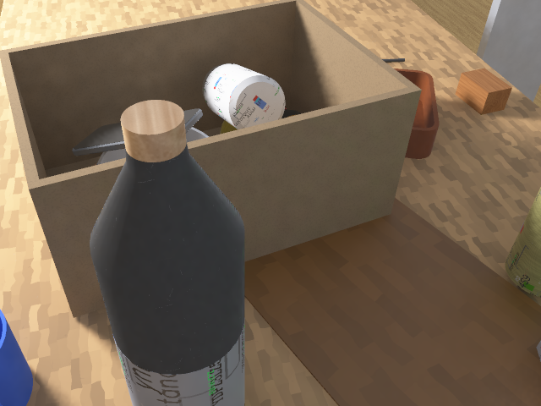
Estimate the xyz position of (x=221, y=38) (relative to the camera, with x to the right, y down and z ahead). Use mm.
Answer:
(-63, -212, 699)

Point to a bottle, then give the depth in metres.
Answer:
(172, 269), 0.273 metres

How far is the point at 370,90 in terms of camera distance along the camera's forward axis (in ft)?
2.021

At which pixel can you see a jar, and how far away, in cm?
(243, 96), 58.1 cm

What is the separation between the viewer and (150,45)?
26.04 inches

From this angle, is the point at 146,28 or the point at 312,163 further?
the point at 146,28

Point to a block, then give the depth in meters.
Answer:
(483, 90), 0.823 meters

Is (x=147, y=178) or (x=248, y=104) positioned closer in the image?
(x=147, y=178)

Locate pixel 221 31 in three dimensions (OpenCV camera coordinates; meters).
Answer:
(-0.063, -0.219, 0.693)

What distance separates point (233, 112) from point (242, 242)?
0.307 metres

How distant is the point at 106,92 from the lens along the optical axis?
67.4 centimetres

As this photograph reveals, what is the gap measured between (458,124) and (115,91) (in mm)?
493

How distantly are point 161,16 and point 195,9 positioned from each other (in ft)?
0.240

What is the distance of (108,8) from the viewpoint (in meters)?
1.102

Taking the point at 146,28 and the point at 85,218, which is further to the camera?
the point at 146,28

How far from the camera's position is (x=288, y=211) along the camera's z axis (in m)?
0.579

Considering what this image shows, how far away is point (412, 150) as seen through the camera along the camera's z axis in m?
0.745

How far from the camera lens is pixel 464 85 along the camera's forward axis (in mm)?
857

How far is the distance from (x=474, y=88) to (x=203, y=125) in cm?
41.2

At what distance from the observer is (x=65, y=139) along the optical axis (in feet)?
2.260
